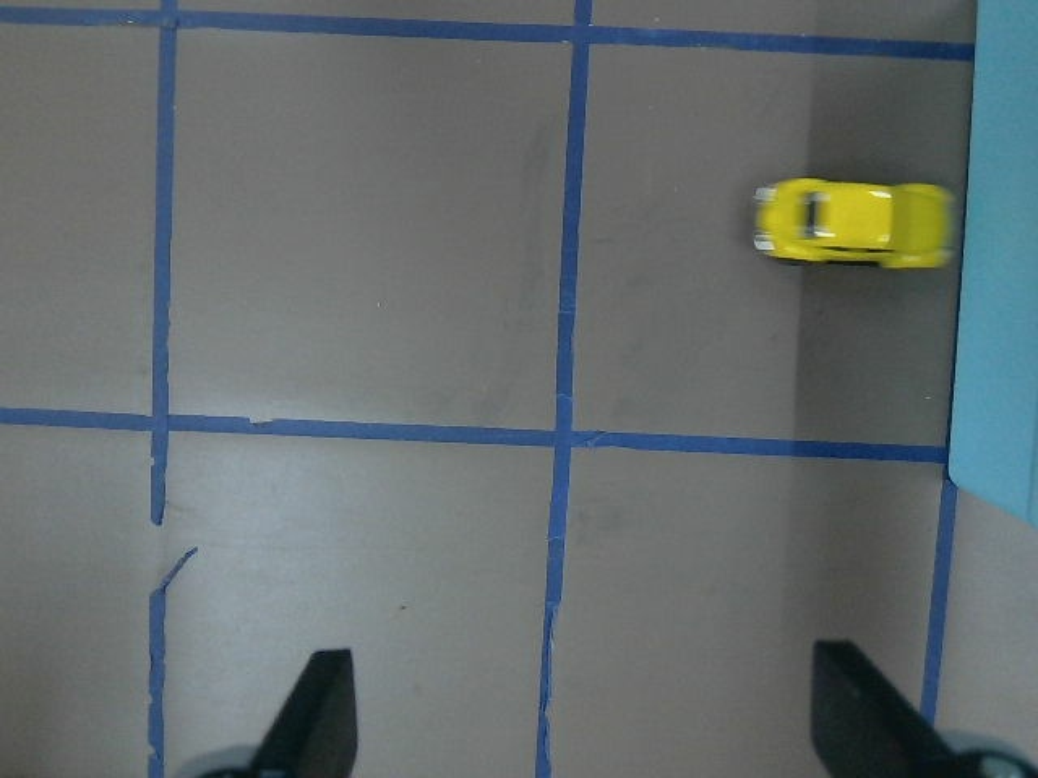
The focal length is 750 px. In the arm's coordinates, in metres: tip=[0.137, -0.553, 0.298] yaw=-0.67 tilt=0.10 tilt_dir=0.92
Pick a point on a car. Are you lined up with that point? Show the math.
Car: at (813, 219)
Spot straight below the gripper: (545, 479)
Error right in the picture ~ 0.152 m
Error up in the picture ~ 0.148 m
Picture right, in the arm's axes = (cos(yaw), sin(yaw)) = (cos(-0.67), sin(-0.67)) = (0.784, -0.621)
Picture up, in the arm's axes = (-sin(yaw), cos(yaw)) = (0.621, 0.784)
Move = error right * picture right + error up * picture up = 0.152 * (0.784, -0.621) + 0.148 * (0.621, 0.784) = (0.211, 0.022) m
Goal = tip + move = (0.137, -0.553) + (0.211, 0.022) = (0.348, -0.531) m
Distance to move = sqrt(0.211**2 + 0.022**2) = 0.212 m
Lined up (within 0.02 m)? 0.212 >= 0.02, so no
